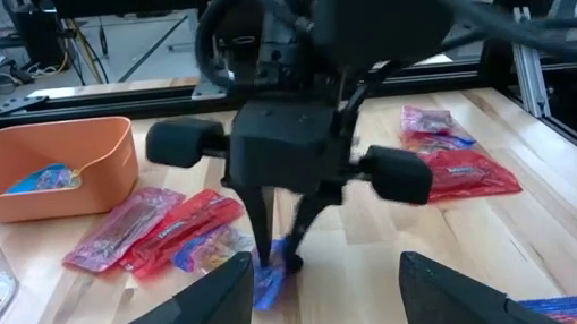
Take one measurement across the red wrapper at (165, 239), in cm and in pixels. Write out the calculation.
True span ≈ 10.5 cm
Edges: (126, 267), (226, 198)
Span in pixels = √((226 − 126)² + (267 − 198)²) = 121 px
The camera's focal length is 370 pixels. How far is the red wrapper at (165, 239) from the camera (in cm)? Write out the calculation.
Depth = focal length × true span ÷ span in pixels = 370 × 10.5 ÷ 121 = 32.1 cm
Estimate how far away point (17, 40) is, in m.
3.65
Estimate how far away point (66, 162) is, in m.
0.41
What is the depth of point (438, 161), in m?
0.37
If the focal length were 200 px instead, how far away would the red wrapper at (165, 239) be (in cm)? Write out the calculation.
Depth = focal length × true span ÷ span in pixels = 200 × 10.5 ÷ 121 = 17.4 cm
